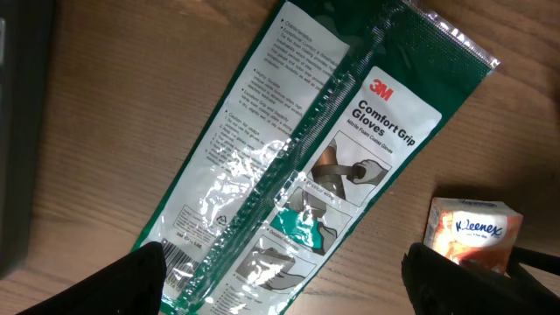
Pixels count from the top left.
Operator: In centimeters, what are the coordinates of the package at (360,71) in a camera-aligned frame (x right, y down, z forward) whose origin is the gripper's fingertip point?
Robot: 5.1, -8.9, 8.4
Operator: Give me the signed offset of the barcode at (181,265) from the camera along each of the axes x right, y down, z forward, in centimeters.
Robot: -8.0, 8.5, 22.4
